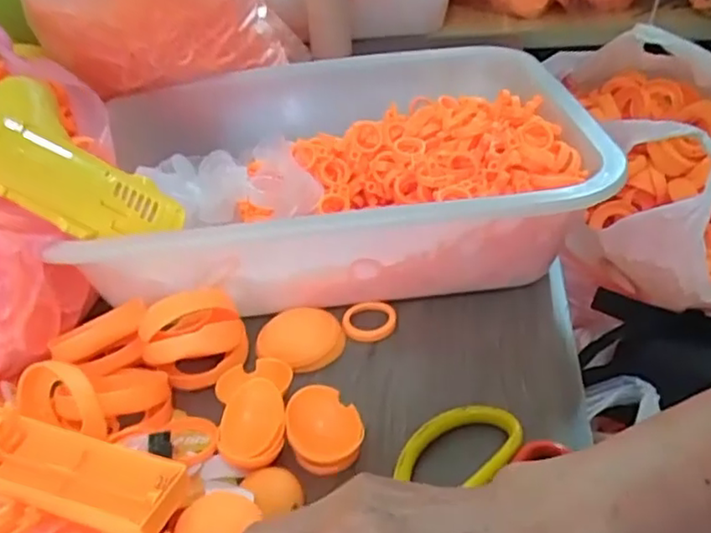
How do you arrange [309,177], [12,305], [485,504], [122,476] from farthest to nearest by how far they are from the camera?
1. [309,177]
2. [12,305]
3. [122,476]
4. [485,504]

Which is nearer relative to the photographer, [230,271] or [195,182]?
[230,271]

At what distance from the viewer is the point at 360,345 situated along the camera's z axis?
41.5 centimetres

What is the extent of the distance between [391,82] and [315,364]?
30.9 cm

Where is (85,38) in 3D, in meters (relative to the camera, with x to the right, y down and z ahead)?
(-0.215, -0.181, 0.519)

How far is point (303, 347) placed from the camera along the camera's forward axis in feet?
1.328

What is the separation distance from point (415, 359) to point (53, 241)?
227 millimetres

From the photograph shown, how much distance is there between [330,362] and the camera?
1.312 ft

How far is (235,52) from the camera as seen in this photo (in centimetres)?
61.3

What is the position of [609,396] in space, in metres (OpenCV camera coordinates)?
(0.215, 0.110, 0.549)

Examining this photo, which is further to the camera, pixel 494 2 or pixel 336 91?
pixel 494 2

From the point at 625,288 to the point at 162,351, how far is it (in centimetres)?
47.2

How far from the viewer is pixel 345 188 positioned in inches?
19.17

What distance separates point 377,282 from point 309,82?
26.1 centimetres

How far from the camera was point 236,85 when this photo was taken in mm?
592

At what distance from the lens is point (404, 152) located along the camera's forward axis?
470mm

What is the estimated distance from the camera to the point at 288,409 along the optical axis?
0.347 meters

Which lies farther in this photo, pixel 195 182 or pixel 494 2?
pixel 494 2

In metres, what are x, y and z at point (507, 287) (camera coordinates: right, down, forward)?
(0.103, 0.014, 0.439)

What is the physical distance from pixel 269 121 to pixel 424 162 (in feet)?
0.709

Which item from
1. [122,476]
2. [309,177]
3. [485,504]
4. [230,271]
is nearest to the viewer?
[485,504]

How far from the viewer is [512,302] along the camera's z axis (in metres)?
0.439

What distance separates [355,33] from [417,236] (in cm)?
64.5
